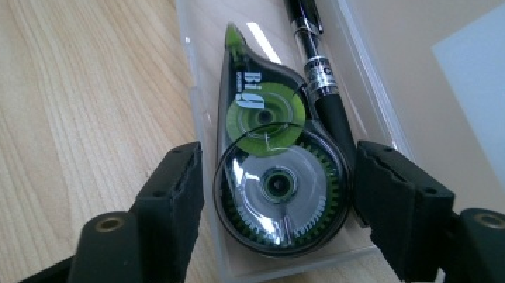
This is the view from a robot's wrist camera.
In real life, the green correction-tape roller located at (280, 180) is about 5.8 cm long.
